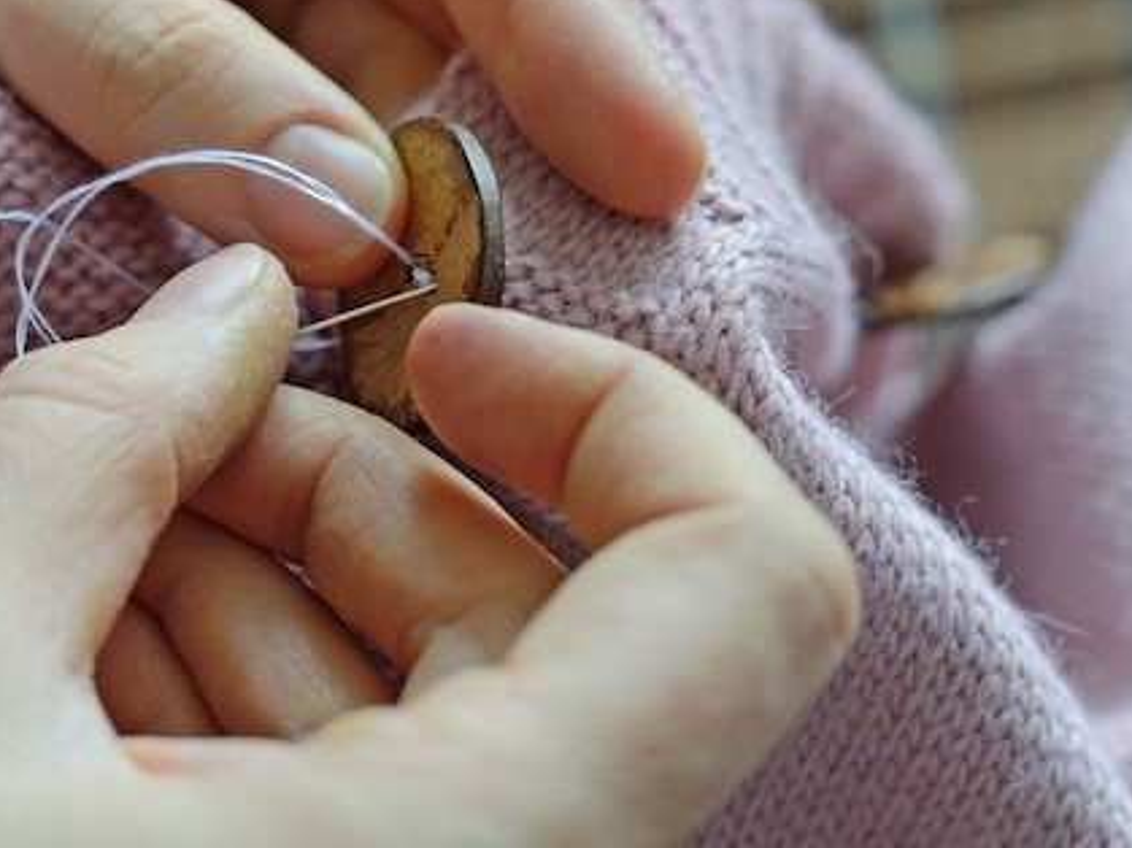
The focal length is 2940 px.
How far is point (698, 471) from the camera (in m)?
0.252
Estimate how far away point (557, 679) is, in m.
0.242
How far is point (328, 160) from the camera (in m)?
0.292
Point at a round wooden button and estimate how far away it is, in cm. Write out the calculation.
Location: (439, 249)
Edges: (376, 411), (468, 133)
Size in the image = sqrt((468 - 376)^2 + (411 - 133)^2) = 293 px
True size: about 2.9 cm
Distance from the camera = focal length * true size / size in the image = 2940 * 2.9 / 293 = 29.1 cm
